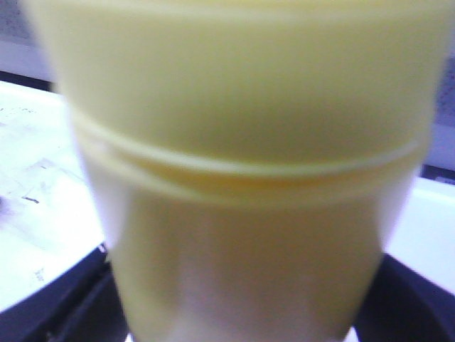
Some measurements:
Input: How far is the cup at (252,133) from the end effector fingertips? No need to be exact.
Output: ~5 centimetres
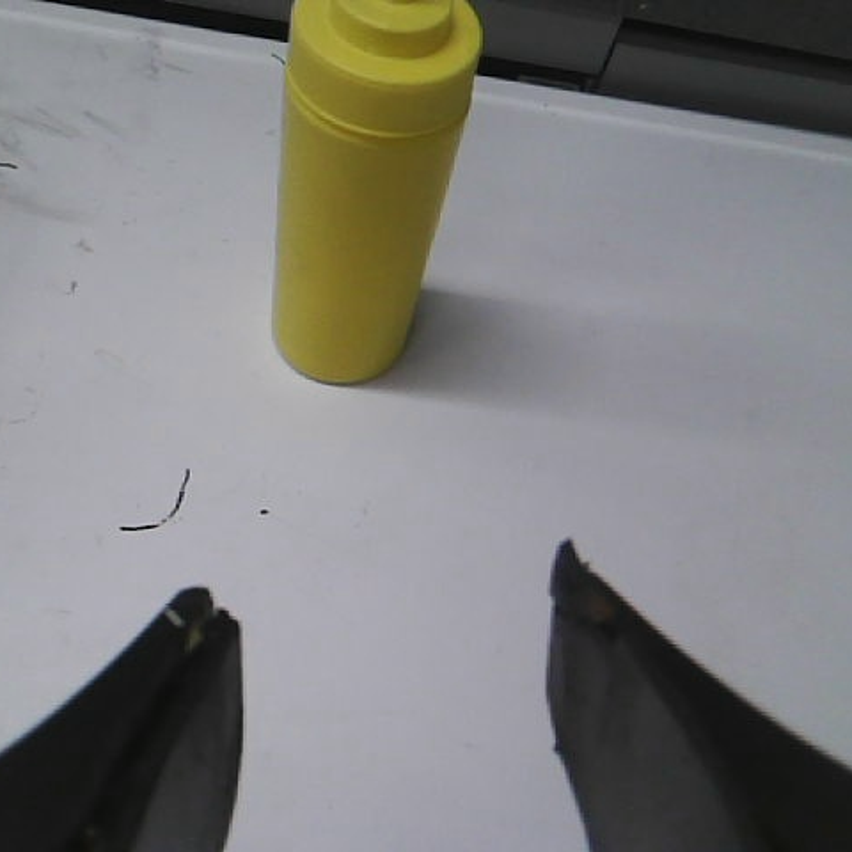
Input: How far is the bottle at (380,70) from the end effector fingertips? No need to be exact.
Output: ~19 centimetres
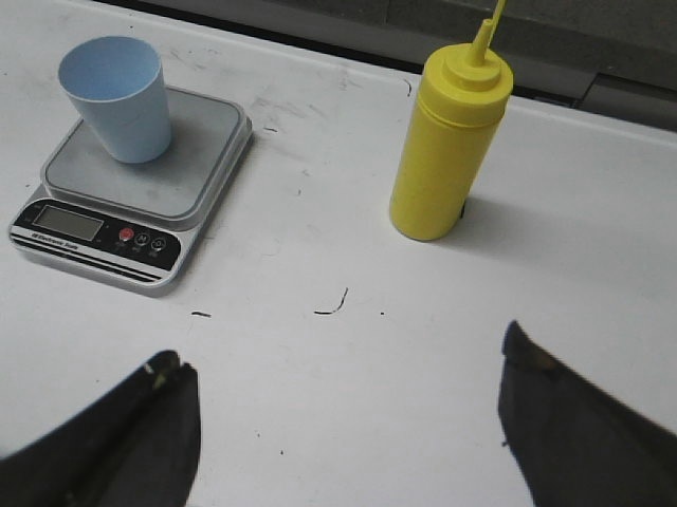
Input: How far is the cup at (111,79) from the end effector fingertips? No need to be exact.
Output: ~40 centimetres
